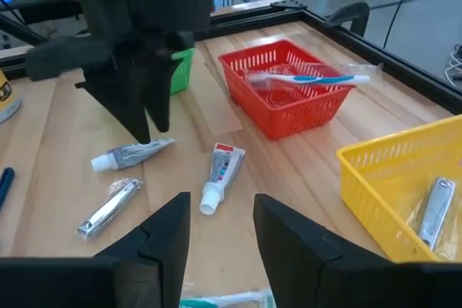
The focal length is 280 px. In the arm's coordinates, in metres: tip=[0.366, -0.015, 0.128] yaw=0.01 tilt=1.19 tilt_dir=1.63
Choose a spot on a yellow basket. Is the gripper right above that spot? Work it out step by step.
Yellow basket: pixel (409, 183)
Spot straight below the gripper: below the picture
Gap right in the picture ≈ 0.180 m
Gap up in the picture ≈ 0.116 m
Picture right, in the arm's axes = (cos(yaw), sin(yaw)) = (cos(0.01), sin(0.01)) = (1.000, 0.010)
Picture up, in the arm's axes = (-sin(yaw), cos(yaw)) = (-0.010, 1.000)
Move = gap right × picture right + gap up × picture up = 0.180 × (1.000, 0.010) + 0.116 × (-0.010, 1.000) = (0.179, 0.118) m
Goal = tip + move = (0.366, -0.015) + (0.179, 0.118) = (0.545, 0.103) m
Distance to move = √(0.179² + 0.118²) = 0.214 m
Lined up (within 0.02 m)? 0.214 ≥ 0.02, so no
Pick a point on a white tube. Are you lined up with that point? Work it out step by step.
White tube: pixel (221, 174)
Spot straight below the gripper: below the picture
Gap right in the picture ≈ -0.005 m
Gap up in the picture ≈ 0.129 m
Picture right, in the arm's axes = (cos(yaw), sin(yaw)) = (cos(0.01), sin(0.01)) = (1.000, 0.010)
Picture up, in the arm's axes = (-sin(yaw), cos(yaw)) = (-0.010, 1.000)
Move = gap right × picture right + gap up × picture up = -0.005 × (1.000, 0.010) + 0.129 × (-0.010, 1.000) = (-0.006, 0.129) m
Goal = tip + move = (0.366, -0.015) + (-0.006, 0.129) = (0.360, 0.114) m
Distance to move = √((-0.006)² + 0.129²) = 0.129 m
Lined up (within 0.02 m)? 0.129 ≥ 0.02, so no
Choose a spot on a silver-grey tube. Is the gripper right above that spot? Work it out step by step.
Silver-grey tube: pixel (131, 154)
Spot straight below the gripper: below the picture
Gap right in the picture ≈ -0.109 m
Gap up in the picture ≈ 0.174 m
Picture right, in the arm's axes = (cos(yaw), sin(yaw)) = (cos(0.01), sin(0.01)) = (1.000, 0.010)
Picture up, in the arm's axes = (-sin(yaw), cos(yaw)) = (-0.010, 1.000)
Move = gap right × picture right + gap up × picture up = -0.109 × (1.000, 0.010) + 0.174 × (-0.010, 1.000) = (-0.111, 0.173) m
Goal = tip + move = (0.366, -0.015) + (-0.111, 0.173) = (0.255, 0.158) m
Distance to move = √((-0.111)² + 0.173²) = 0.206 m
Lined up (within 0.02 m)? 0.206 ≥ 0.02, so no
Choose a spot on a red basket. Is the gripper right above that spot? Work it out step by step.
Red basket: pixel (289, 89)
Spot straight below the gripper: below the picture
Gap right in the picture ≈ 0.092 m
Gap up in the picture ≈ 0.261 m
Picture right, in the arm's axes = (cos(yaw), sin(yaw)) = (cos(0.01), sin(0.01)) = (1.000, 0.010)
Picture up, in the arm's axes = (-sin(yaw), cos(yaw)) = (-0.010, 1.000)
Move = gap right × picture right + gap up × picture up = 0.092 × (1.000, 0.010) + 0.261 × (-0.010, 1.000) = (0.089, 0.262) m
Goal = tip + move = (0.366, -0.015) + (0.089, 0.262) = (0.455, 0.247) m
Distance to move = √(0.089² + 0.262²) = 0.277 m
Lined up (within 0.02 m)? 0.277 ≥ 0.02, so no
